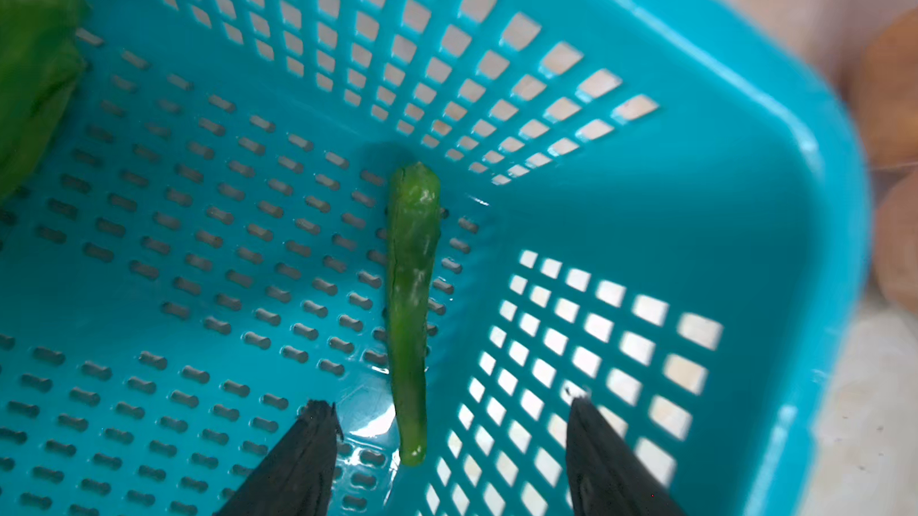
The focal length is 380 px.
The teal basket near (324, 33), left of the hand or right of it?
left
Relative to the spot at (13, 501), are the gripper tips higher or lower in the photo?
higher
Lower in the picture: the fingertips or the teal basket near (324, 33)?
the fingertips
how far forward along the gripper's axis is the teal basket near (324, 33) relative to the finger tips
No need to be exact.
about 0.07 m
